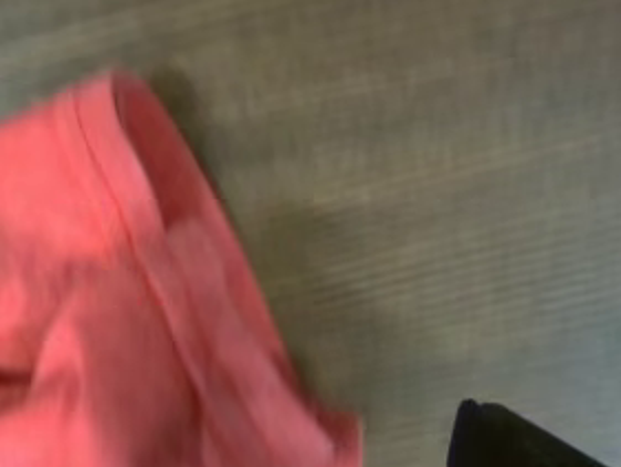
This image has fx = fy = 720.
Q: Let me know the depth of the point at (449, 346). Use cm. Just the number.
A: 16.7
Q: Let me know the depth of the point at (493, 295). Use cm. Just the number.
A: 16.7
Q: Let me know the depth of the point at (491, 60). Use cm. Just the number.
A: 16.3
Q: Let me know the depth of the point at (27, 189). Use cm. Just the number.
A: 15.4
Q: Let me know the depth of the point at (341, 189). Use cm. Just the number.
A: 16.4
